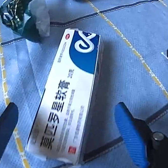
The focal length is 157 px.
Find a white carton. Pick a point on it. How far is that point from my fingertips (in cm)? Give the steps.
Where the fingertips would meet: pixel (65, 105), depth ≈ 13.1 cm
White carton: pixel (69, 97), depth ≈ 12.5 cm
Ahead = object depth − fingertip depth = 12.5 − 13.1 = -0.6 cm
Right of the fingertips ≈ 0.4 cm
Down from the fingertips ≈ -0.8 cm
Total distance = √(ahead² + right² + down²) = √((-0.6)² + 0.4² + (-0.8)²) = 1.1 cm
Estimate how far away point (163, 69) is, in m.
0.166
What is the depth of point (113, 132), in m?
0.128
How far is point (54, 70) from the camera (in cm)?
14.2
